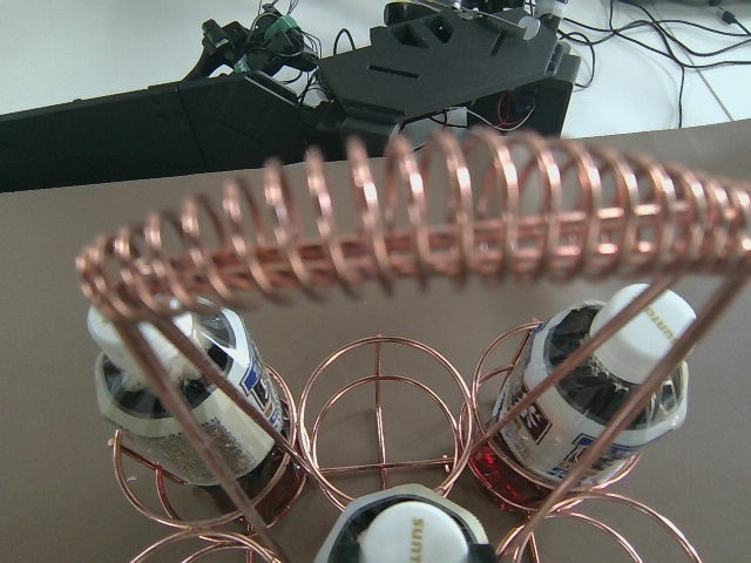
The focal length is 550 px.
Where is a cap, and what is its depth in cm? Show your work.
Pixel: (413, 530)
Opposite edges: (364, 531), (461, 531)
Apparent span = 461 - 364 = 97 px
True span ~ 2.7 cm
Distance = focal length * true span / apparent span = 550 * 2.7 / 97 = 15.3 cm
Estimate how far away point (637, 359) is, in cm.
17.8
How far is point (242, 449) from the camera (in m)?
0.235
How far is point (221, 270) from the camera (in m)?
0.100
